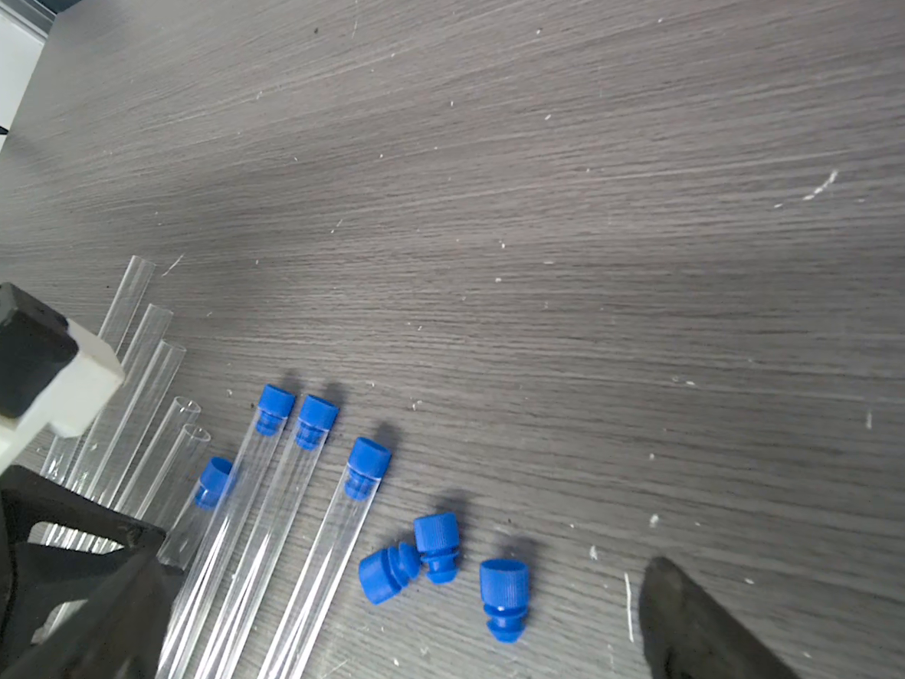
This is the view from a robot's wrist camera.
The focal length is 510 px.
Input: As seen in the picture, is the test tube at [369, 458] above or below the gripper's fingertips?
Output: above
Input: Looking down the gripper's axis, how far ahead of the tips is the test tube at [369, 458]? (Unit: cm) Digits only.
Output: 9
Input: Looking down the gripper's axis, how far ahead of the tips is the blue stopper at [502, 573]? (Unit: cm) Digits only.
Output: 5
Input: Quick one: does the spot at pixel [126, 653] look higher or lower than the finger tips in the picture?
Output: lower
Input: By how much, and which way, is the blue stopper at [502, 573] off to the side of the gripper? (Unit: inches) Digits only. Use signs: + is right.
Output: +1
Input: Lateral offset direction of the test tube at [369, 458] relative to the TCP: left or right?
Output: left
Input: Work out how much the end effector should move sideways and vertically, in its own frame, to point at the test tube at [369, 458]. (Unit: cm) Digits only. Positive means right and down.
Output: [-2, +6]
